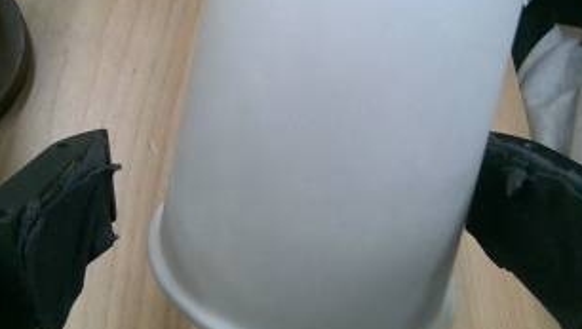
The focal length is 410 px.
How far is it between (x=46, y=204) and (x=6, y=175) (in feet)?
0.399

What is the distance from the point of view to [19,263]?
0.060 m

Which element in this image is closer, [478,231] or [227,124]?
[227,124]

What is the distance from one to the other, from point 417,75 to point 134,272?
0.458ft

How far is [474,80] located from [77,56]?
18.0cm

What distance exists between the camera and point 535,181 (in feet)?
0.271

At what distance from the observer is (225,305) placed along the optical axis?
0.261 ft

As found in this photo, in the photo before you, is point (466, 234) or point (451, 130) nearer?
point (451, 130)

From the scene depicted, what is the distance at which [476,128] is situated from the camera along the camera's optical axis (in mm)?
76

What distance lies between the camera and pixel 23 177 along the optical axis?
0.070 metres

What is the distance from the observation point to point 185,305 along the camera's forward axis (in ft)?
0.272

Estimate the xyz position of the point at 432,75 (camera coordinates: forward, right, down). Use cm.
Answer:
(6.8, 2.2, -1.4)

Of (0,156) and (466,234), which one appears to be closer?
(0,156)

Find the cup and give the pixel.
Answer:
(337, 124)

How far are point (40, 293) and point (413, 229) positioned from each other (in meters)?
0.065

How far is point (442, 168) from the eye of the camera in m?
0.074

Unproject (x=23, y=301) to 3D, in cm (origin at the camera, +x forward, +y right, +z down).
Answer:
(6.3, -4.3, 2.2)

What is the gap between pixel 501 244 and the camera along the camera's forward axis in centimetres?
9.3
